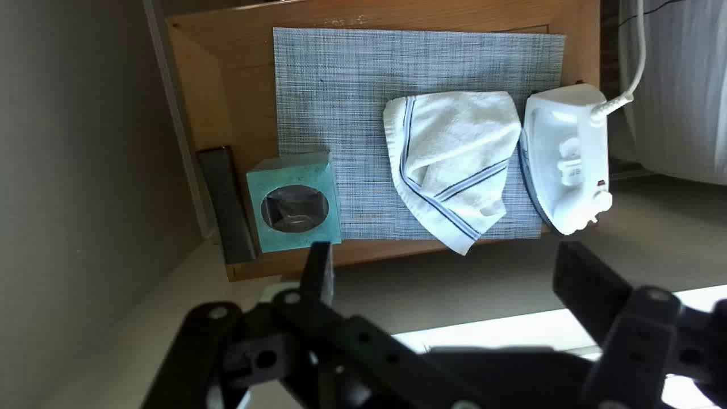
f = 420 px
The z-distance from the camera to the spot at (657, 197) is 38.0 in.
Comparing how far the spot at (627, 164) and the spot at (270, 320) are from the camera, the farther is the spot at (627, 164).
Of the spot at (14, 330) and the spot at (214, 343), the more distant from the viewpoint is the spot at (14, 330).
